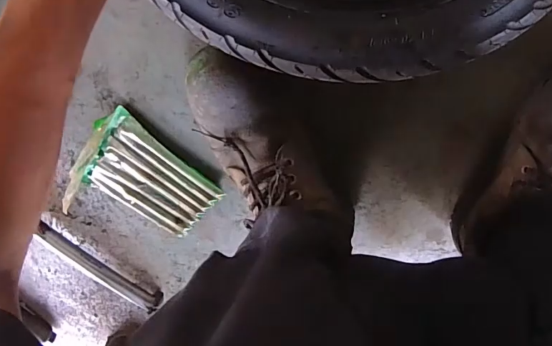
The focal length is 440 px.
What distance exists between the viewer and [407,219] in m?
0.557

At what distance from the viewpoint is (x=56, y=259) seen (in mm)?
716

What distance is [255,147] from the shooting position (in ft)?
1.433

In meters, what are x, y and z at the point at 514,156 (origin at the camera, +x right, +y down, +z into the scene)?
(0.254, -0.016, 0.420)

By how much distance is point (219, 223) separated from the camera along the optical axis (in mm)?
594

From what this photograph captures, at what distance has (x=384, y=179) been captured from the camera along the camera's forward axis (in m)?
0.524

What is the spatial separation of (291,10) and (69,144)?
0.383m

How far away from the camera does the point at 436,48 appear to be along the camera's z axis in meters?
0.325

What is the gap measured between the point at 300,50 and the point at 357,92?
0.128m

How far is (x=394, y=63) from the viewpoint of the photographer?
337 millimetres

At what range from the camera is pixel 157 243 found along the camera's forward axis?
64.3 cm

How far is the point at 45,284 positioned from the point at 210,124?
1.886ft

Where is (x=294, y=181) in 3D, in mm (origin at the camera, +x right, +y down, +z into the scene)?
(18, 8, 428)

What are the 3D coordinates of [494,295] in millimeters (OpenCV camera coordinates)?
(299, 172, 537)

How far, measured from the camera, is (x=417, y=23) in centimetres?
31.8
